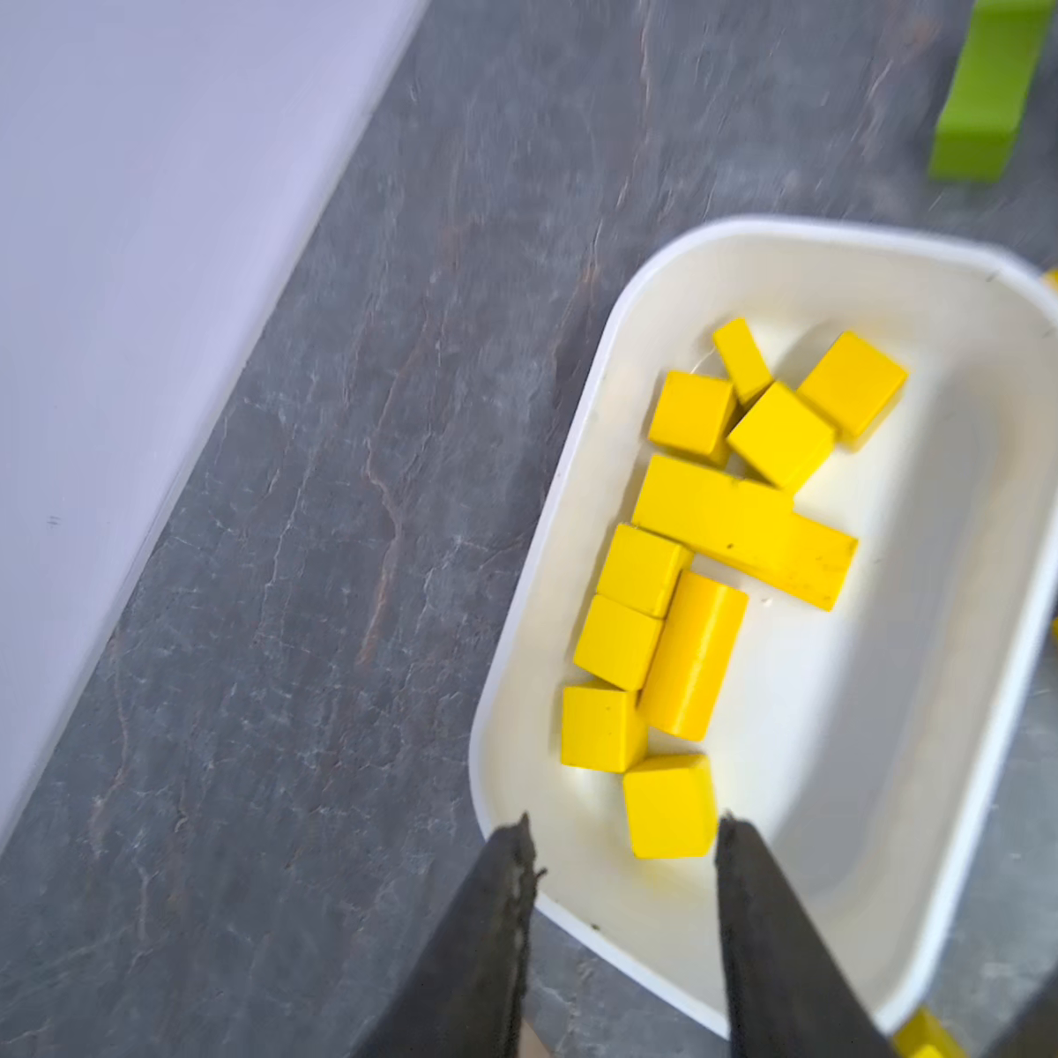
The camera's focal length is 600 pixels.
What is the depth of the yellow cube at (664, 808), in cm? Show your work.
Actual size ≈ 3.5 cm
Edge pixels: (626, 814), (715, 801)
Size in pixels = √((715 − 626)² + (814 − 801)²) = 90 px
Distance = focal length × actual size / size in pixels = 600 × 3.5 / 90 = 23.3 cm
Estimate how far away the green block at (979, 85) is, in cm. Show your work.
Actual size ≈ 2.9 cm
Edge pixels: (953, 77), (1026, 99)
Size in pixels = √((1026 − 953)² + (99 − 77)²) = 76 px
Distance = focal length × actual size / size in pixels = 600 × 2.9 / 76 = 22.9 cm
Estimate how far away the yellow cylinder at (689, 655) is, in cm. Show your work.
Actual size ≈ 2.9 cm
Edge pixels: (658, 645), (727, 668)
Size in pixels = √((727 − 658)² + (668 − 645)²) = 73 px
Distance = focal length × actual size / size in pixels = 600 × 2.9 / 73 = 23.8 cm
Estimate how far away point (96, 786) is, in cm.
39.5
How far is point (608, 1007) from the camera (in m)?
0.259
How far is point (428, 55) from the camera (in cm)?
38.4
